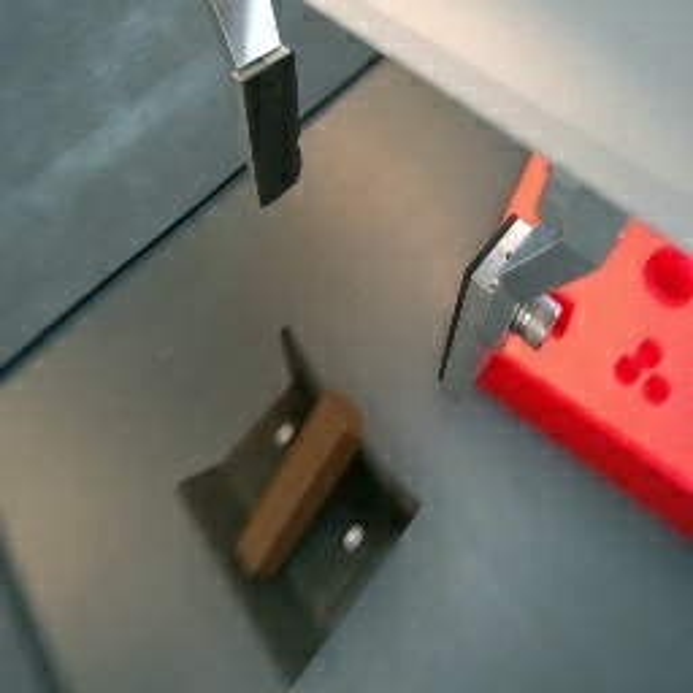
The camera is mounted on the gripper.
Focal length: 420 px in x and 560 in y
Please tell me the depth of the peg at [293, 488] as seen from the camera.
1. 25.4 cm
2. 11.8 cm
3. 2.6 cm
4. 5.5 cm

1.

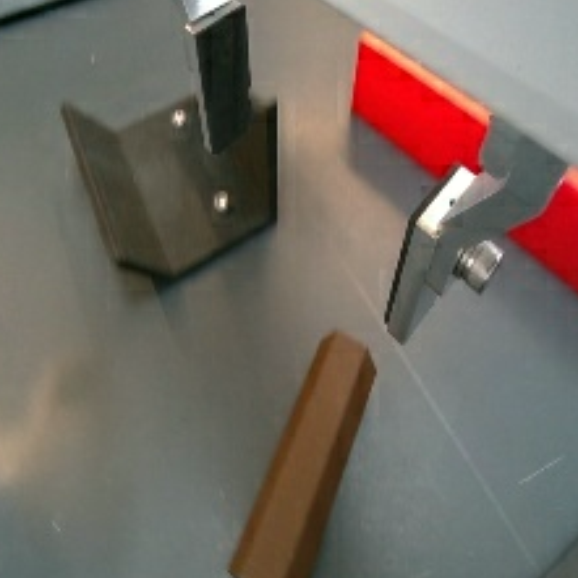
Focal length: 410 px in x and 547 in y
Please tell me the depth of the fixture at [176, 187] as seen from the camera.
1. 138.1 cm
2. 63.0 cm
3. 28.8 cm

3.

